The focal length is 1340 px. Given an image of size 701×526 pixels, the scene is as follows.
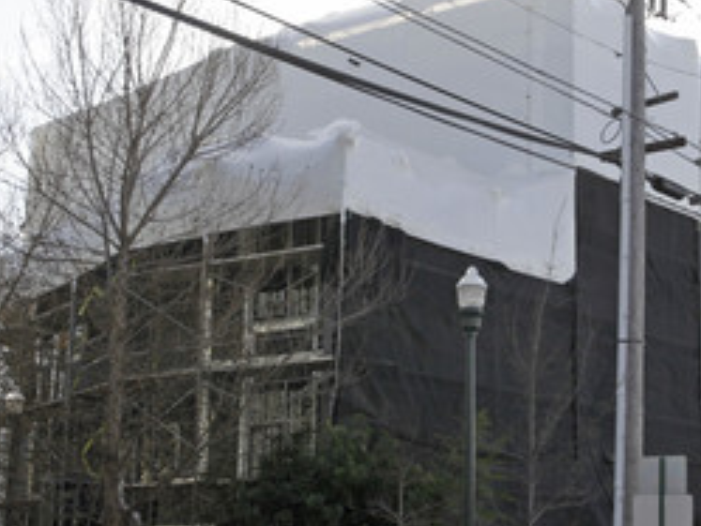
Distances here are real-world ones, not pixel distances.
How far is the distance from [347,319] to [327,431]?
9.43ft

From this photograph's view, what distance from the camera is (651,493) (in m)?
17.5

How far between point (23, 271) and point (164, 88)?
400cm

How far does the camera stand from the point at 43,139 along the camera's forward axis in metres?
22.8

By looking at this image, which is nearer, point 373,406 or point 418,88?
point 373,406

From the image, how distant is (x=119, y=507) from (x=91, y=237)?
6723 millimetres

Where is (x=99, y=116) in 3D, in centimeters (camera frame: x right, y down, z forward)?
(-394, -230, 2128)

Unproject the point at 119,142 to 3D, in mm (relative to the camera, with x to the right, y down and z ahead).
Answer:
(-3583, -1881, 20999)

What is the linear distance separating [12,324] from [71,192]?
7.87ft

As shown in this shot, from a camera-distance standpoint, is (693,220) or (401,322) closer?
(401,322)

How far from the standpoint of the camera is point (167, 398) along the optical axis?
69.1ft

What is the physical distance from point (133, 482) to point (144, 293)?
3.01 m

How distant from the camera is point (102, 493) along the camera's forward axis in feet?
69.8

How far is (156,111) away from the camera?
69.0 feet

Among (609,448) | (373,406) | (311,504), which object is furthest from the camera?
(609,448)

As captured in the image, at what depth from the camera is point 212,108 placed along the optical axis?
2156 centimetres

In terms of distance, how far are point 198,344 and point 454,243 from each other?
23.2ft

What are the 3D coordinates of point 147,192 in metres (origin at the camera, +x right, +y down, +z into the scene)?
(-3.41, -1.18, 22.71)

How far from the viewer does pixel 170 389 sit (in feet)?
69.4

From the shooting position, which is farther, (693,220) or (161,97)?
(693,220)

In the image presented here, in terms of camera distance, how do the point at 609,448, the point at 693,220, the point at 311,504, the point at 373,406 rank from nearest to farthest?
the point at 311,504 → the point at 373,406 → the point at 609,448 → the point at 693,220

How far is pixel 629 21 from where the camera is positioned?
753 inches

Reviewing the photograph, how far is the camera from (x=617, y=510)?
1686cm
